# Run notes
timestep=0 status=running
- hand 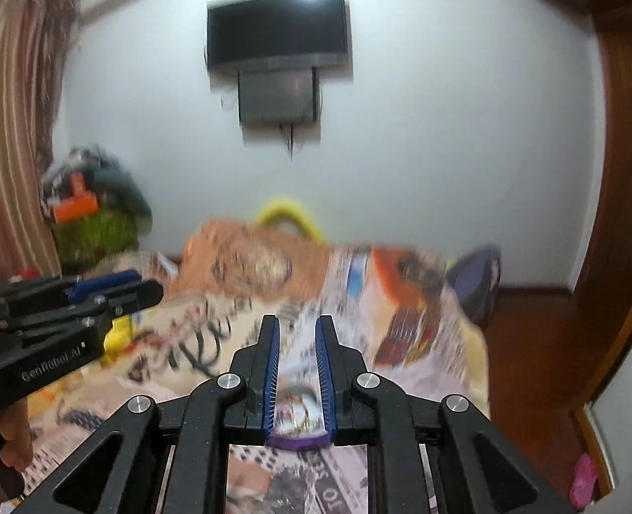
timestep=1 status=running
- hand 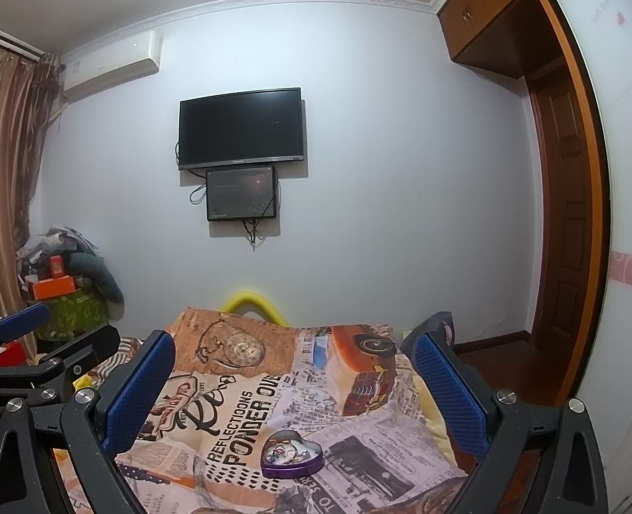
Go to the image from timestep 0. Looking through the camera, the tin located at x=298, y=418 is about 33.3 cm away.
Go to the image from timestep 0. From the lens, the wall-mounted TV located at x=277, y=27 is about 111.8 cm away.
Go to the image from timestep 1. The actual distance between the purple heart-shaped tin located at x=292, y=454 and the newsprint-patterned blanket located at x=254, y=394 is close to 21.6 cm.
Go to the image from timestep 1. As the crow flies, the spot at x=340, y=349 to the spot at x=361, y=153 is 116.5 cm.
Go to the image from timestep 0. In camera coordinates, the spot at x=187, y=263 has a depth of 77.4 cm.
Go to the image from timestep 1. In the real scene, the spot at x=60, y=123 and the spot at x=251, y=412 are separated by 252.1 cm, point to point.
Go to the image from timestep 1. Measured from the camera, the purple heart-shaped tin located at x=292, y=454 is 39.7 cm away.
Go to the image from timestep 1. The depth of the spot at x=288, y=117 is 151.0 cm.
